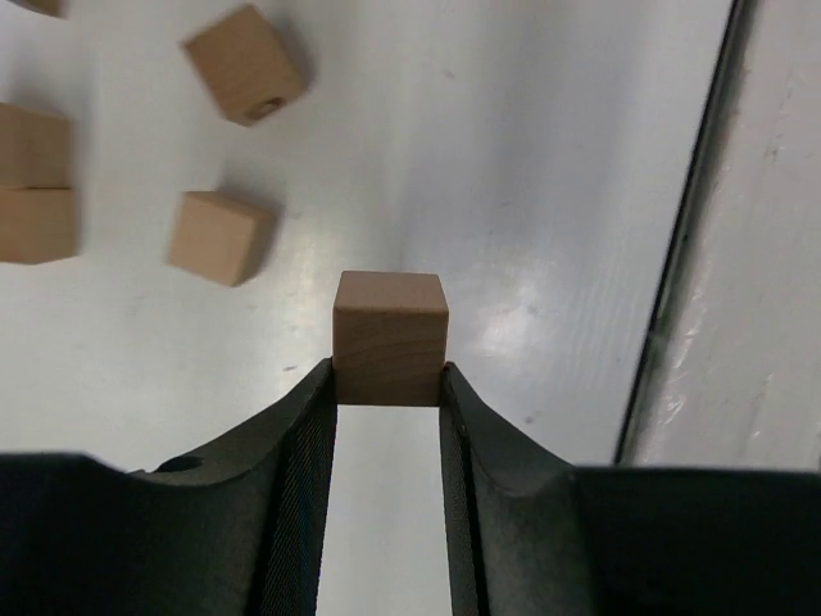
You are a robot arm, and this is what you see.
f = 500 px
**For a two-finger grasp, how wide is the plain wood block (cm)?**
3.0 cm

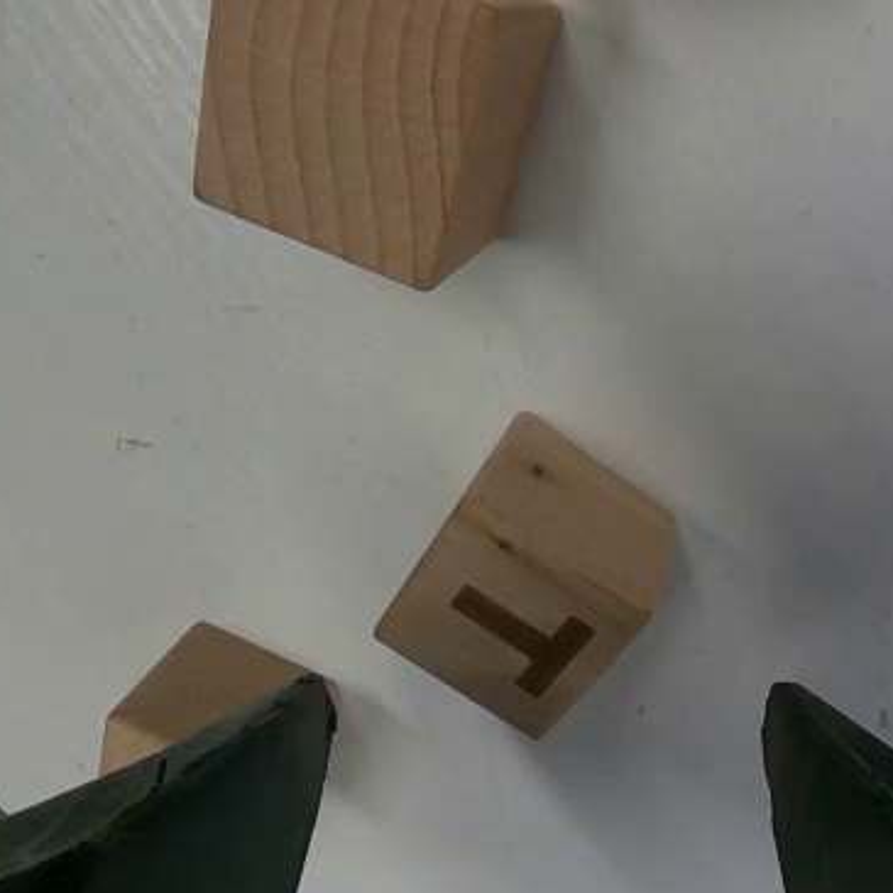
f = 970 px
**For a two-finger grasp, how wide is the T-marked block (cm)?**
2.9 cm

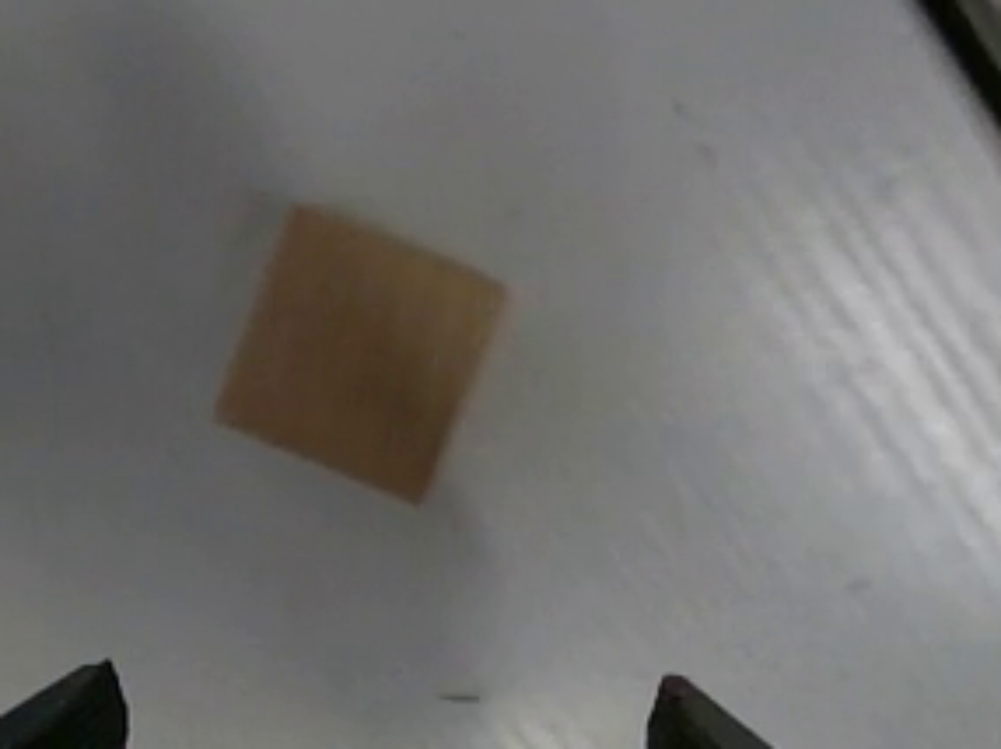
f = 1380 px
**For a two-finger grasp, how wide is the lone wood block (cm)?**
3.4 cm

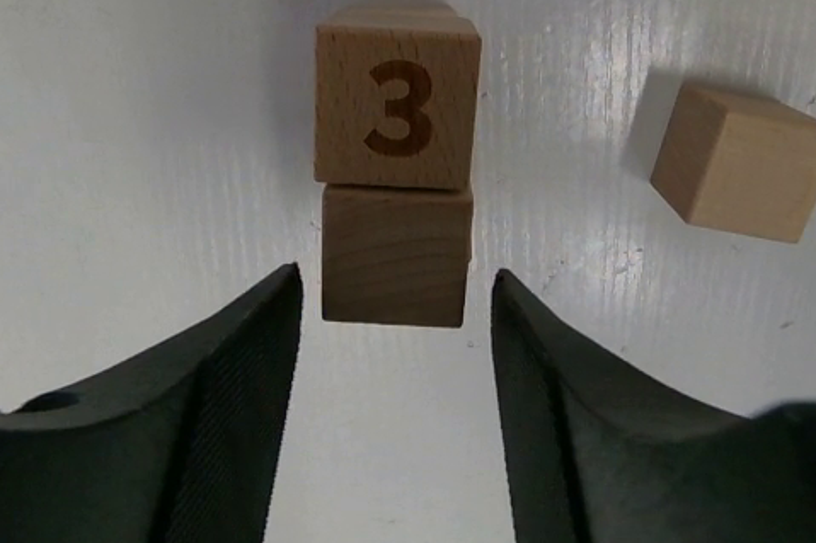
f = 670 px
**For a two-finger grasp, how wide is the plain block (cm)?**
2.9 cm

